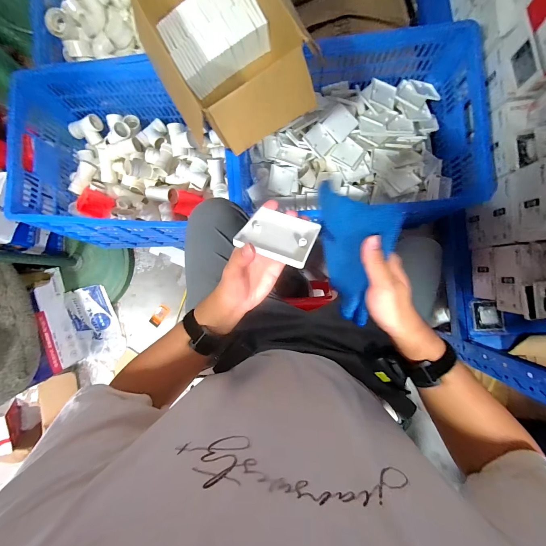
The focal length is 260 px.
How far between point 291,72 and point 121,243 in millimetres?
930

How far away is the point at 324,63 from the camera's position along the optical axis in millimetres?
828

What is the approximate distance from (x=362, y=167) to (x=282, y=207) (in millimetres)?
287

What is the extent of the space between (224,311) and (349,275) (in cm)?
17.2

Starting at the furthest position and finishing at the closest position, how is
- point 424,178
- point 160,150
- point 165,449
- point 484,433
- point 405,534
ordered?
point 160,150 → point 424,178 → point 484,433 → point 165,449 → point 405,534

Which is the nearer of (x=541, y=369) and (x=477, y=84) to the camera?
(x=541, y=369)

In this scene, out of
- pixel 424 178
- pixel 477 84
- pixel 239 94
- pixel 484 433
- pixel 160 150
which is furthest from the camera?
pixel 160 150

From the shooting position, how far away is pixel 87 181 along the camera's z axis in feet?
3.156

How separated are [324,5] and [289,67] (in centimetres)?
81.4

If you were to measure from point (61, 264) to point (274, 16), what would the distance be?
1194 millimetres

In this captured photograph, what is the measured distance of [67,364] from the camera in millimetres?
1106

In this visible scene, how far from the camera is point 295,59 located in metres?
0.543

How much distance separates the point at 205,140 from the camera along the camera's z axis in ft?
3.329

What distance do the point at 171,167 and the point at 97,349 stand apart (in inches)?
33.05

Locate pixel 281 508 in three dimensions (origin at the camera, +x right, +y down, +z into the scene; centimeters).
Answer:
(0.6, 17.8, 20.0)

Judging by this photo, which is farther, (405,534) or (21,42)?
(21,42)

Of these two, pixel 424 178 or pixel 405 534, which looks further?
pixel 424 178

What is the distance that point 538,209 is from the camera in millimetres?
601

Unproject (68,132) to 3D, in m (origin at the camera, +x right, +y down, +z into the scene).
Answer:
(-0.738, -0.507, 0.953)

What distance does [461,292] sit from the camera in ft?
2.892

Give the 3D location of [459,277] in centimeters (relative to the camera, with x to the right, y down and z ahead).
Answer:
(63.1, 1.4, 89.4)

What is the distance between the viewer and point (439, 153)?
0.845 meters

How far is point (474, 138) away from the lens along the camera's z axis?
70.3 cm
